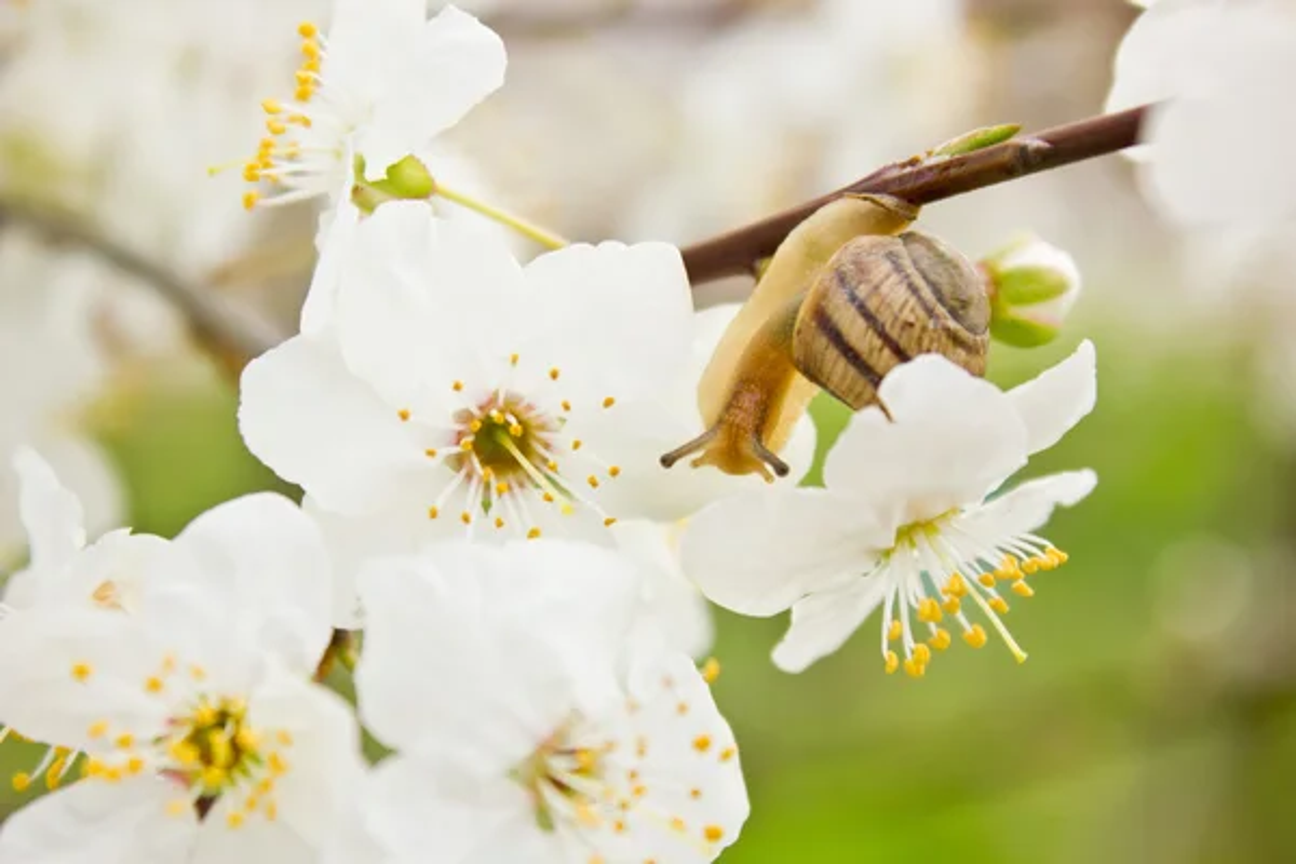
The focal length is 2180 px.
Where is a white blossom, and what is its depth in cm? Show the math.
Position in the image: (487, 389)
Endpoints: (245, 398), (802, 433)
Apparent size = √((802 - 245)² + (433 - 398)²) = 558 px
Physical size ≈ 2.4 cm
Depth = focal length · physical size / apparent size = 2180 · 2.4 / 558 = 9.4 cm
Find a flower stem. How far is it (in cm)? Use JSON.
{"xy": [504, 219], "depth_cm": 9.6}
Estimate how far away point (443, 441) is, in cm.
9.4
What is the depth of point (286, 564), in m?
0.085
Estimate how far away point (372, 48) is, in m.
0.095
